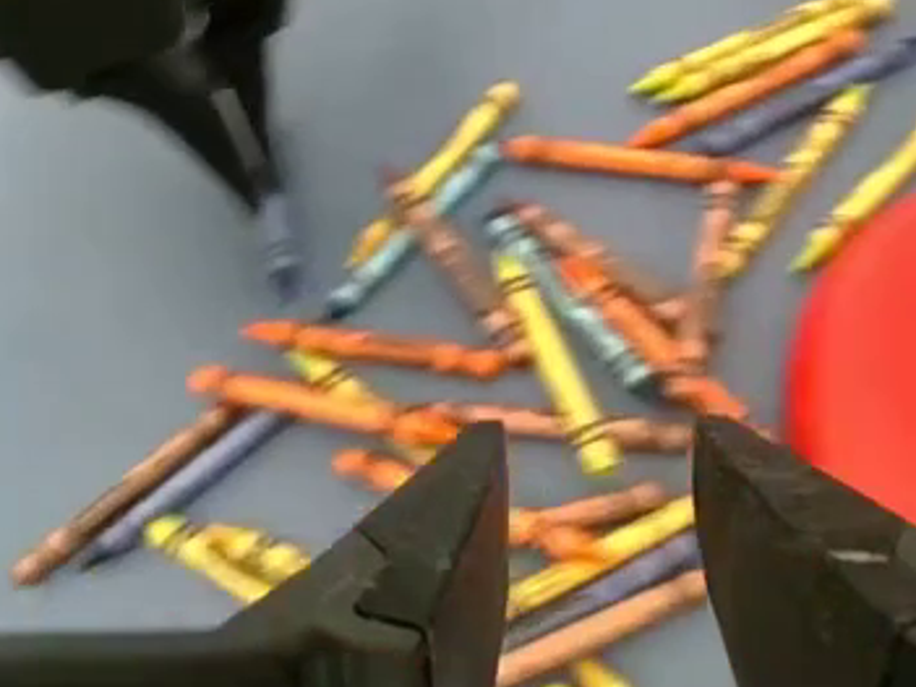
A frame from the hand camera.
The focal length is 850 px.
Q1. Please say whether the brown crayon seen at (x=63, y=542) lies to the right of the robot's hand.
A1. no

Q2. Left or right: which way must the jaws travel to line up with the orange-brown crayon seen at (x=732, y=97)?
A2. right

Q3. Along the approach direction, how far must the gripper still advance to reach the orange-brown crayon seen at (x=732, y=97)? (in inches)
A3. roughly 8.6in

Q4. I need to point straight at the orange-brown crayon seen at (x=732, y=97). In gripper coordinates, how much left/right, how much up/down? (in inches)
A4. right by 2.5in, up by 1.0in

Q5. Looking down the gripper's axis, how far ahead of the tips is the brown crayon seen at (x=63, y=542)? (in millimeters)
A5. roughly 129mm

